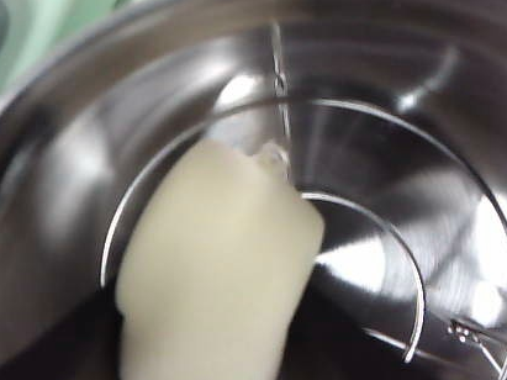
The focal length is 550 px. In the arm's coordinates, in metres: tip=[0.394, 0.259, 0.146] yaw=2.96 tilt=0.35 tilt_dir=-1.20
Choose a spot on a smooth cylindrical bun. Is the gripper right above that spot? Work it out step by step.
Smooth cylindrical bun: at (211, 309)
Where the gripper would land: (208, 286)
Offset right in the picture ~ 0.006 m
Offset up in the picture ~ 0.006 m, after correcting for the viewing angle (in raw pixels, the point is below the landing spot)
Picture right, in the arm's axes = (cos(yaw), sin(yaw)) = (cos(2.96), sin(2.96)) = (-0.984, 0.181)
Picture up, in the arm's axes = (-sin(yaw), cos(yaw)) = (-0.181, -0.984)
Move = offset right * picture right + offset up * picture up = 0.006 * (-0.984, 0.181) + 0.006 * (-0.181, -0.984) = (-0.007, -0.005) m
New position = tip + move = (0.394, 0.259) + (-0.007, -0.005) = (0.387, 0.254) m
Length of the move = sqrt((-0.007)**2 + (-0.005)**2) = 0.009 m
Lined up (within 0.02 m)? 0.009 < 0.02, so yes
